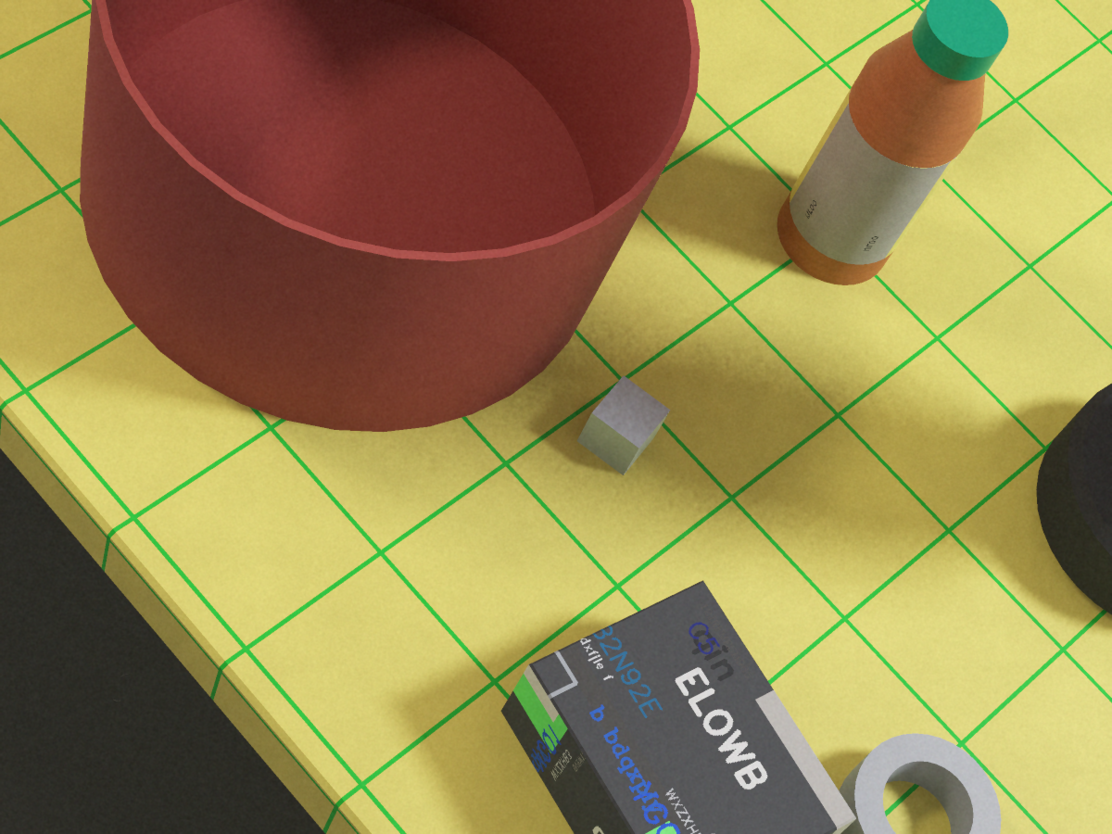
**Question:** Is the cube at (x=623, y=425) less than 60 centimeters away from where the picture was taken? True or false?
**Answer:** False.

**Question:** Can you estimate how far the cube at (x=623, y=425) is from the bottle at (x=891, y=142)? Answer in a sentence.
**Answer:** My estimate is 14 centimeters.

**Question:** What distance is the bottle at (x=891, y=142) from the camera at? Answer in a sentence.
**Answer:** It's roughly 80 centimeters from the lens.

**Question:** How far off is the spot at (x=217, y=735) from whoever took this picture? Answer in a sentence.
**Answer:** The depth is 158 centimeters.

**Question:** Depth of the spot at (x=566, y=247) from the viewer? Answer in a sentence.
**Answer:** It's about 71 centimeters away.

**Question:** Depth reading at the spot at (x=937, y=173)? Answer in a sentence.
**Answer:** It's 81 centimeters away.

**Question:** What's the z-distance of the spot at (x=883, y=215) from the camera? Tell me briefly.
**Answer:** About 83 centimeters from the camera.

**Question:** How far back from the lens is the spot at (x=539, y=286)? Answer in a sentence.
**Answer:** Its depth is about 73 centimeters.

